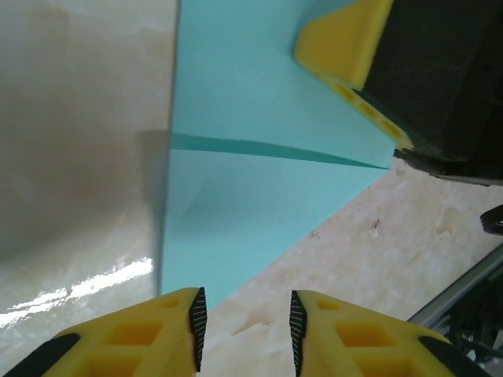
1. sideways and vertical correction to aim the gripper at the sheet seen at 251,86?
The move is 0.1 centimetres right and 5.3 centimetres up.
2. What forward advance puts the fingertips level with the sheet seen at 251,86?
I'd say 8.1 centimetres.
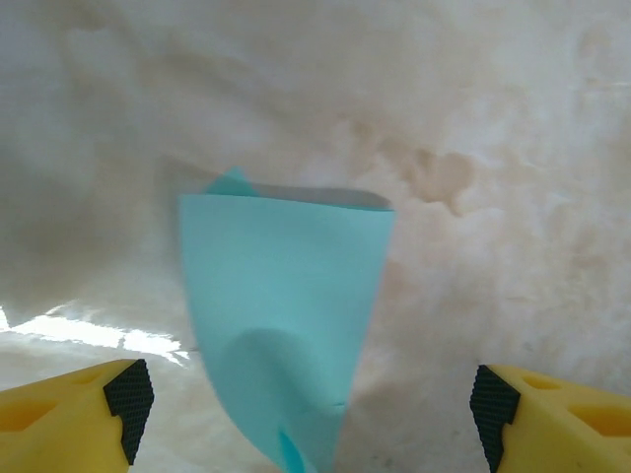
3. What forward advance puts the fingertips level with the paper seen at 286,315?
I'd say 5.9 centimetres.
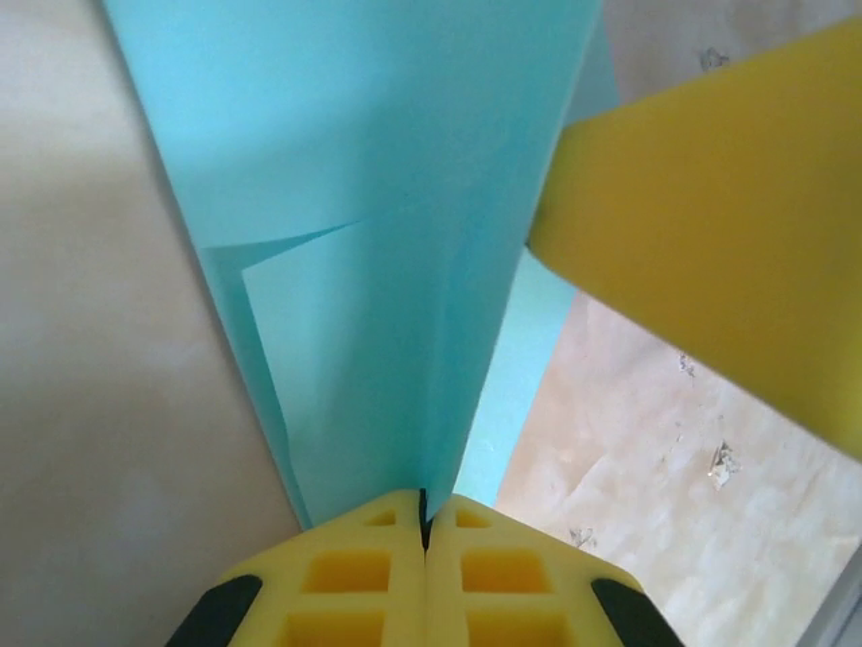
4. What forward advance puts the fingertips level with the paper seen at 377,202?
I'd say 1.1 centimetres.
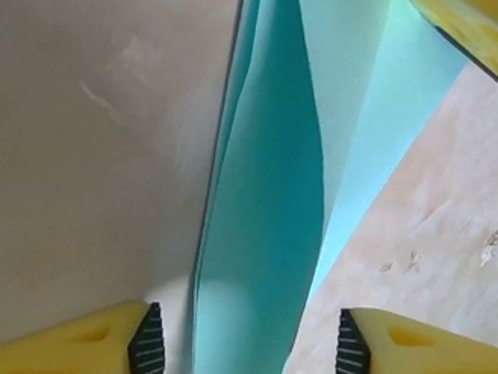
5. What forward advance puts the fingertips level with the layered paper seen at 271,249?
I'd say 1.6 centimetres.
